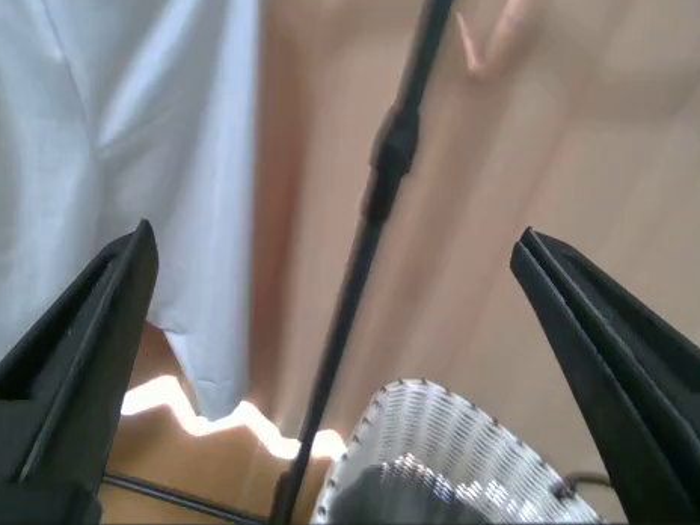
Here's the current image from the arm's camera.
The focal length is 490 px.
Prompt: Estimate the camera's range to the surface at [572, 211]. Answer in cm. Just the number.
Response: 70.0

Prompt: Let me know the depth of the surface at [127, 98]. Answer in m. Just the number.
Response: 0.463

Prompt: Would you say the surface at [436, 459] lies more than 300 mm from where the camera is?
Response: yes

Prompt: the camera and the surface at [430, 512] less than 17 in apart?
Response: no

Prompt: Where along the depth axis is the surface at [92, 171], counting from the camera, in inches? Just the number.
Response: 18.9

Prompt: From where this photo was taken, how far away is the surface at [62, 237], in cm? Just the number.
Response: 48.3

